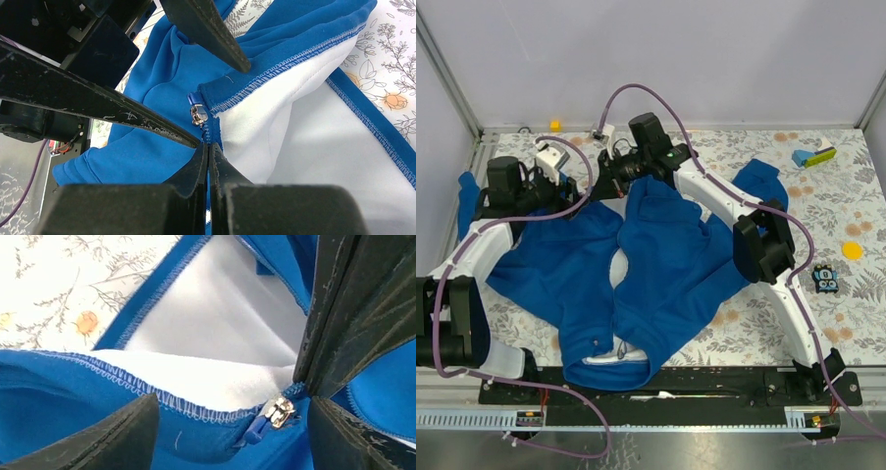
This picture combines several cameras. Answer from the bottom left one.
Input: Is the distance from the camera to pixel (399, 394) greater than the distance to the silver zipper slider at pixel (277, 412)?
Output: Yes.
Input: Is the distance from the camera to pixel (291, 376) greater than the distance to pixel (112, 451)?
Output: Yes.
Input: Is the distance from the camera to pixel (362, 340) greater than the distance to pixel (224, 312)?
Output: No.
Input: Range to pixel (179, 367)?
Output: Roughly 171 millimeters.
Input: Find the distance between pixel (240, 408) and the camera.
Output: Roughly 155 millimeters.
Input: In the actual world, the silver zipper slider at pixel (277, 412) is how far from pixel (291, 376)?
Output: Roughly 34 millimeters.
